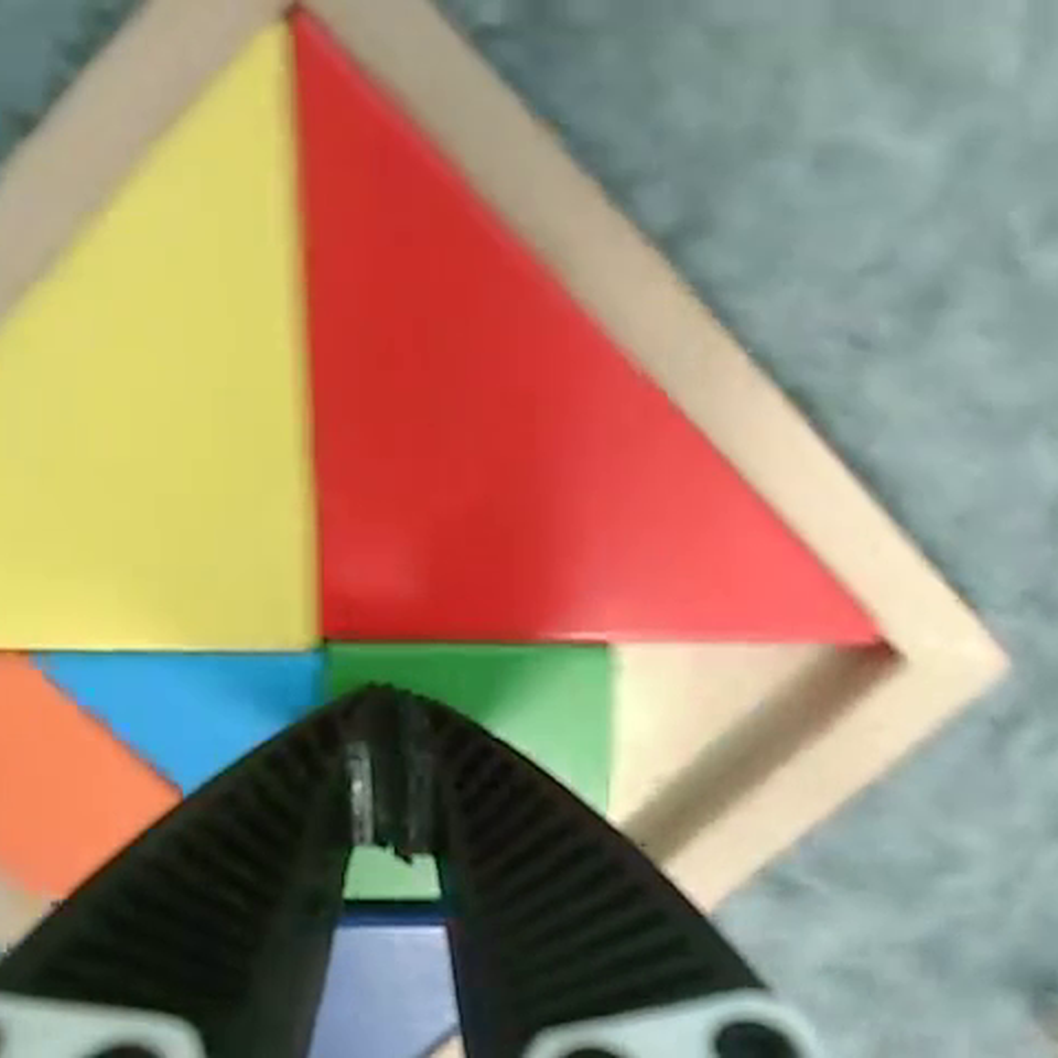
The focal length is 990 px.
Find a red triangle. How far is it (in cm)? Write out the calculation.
Location: (514, 486)
Edge pixels: (322, 572), (591, 321)
Span in the image = √((591 − 322)² + (572 − 321)²) = 368 px
True span ≈ 4.2 cm
Distance from the camera = focal length × true span ÷ span in the image = 990 × 4.2 ÷ 368 = 11.3 cm
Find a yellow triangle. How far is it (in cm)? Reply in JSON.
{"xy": [104, 483], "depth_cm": 11.2}
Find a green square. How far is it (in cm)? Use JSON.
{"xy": [541, 695], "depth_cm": 12.0}
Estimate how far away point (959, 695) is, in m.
0.123
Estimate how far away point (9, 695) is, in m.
0.120
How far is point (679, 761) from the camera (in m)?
0.132
